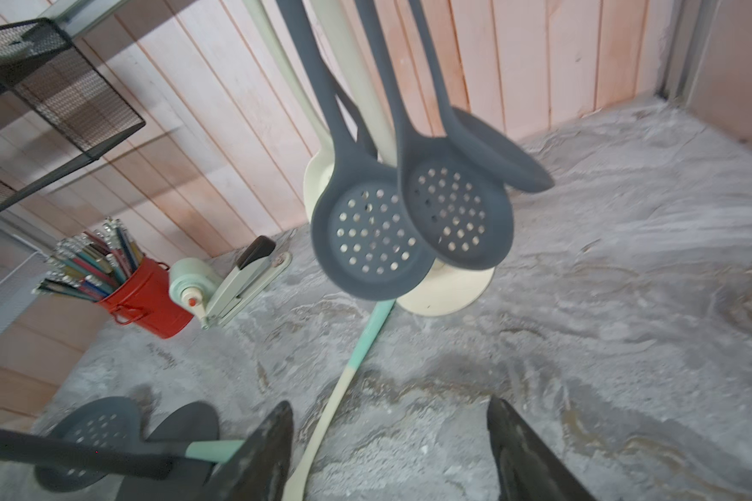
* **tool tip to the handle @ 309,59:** 182 millimeters
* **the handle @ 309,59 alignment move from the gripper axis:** 52 millimeters left, then 108 millimeters up
